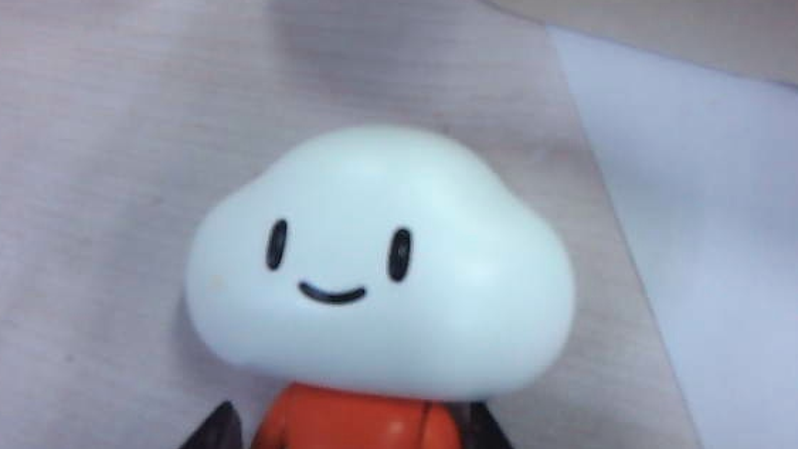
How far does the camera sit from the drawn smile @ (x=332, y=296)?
0.085 m
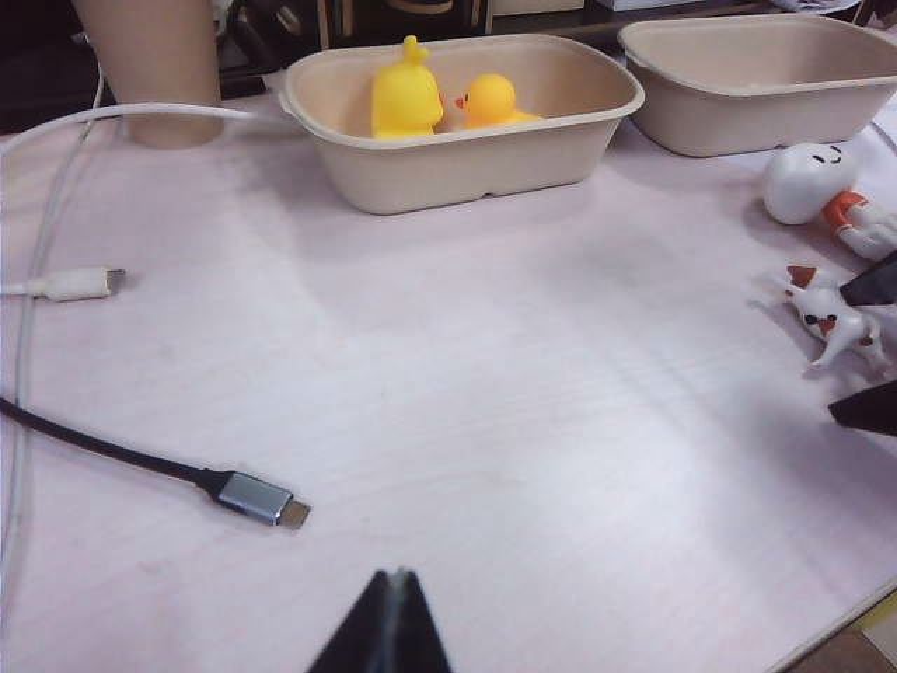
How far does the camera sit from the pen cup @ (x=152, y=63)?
0.326 m
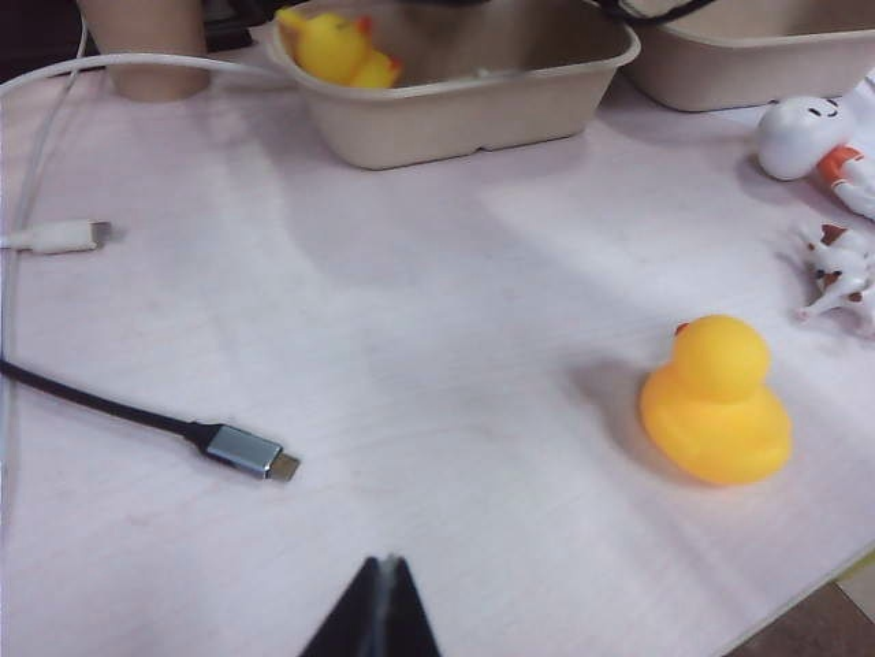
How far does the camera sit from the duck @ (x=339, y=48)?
0.309 m
